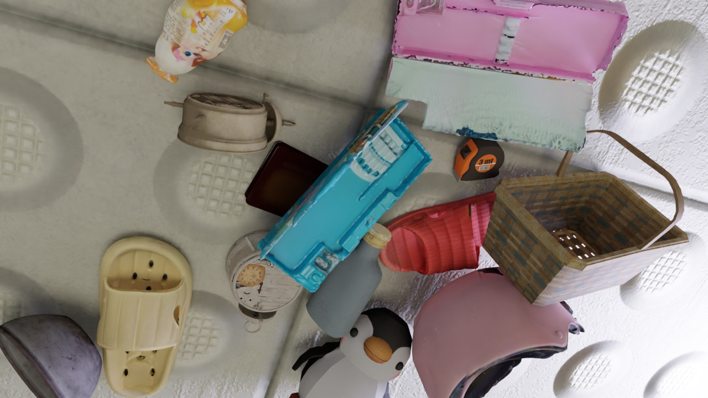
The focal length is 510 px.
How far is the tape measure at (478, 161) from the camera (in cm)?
66.2
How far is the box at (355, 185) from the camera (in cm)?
58.6
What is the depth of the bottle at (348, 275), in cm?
68.4
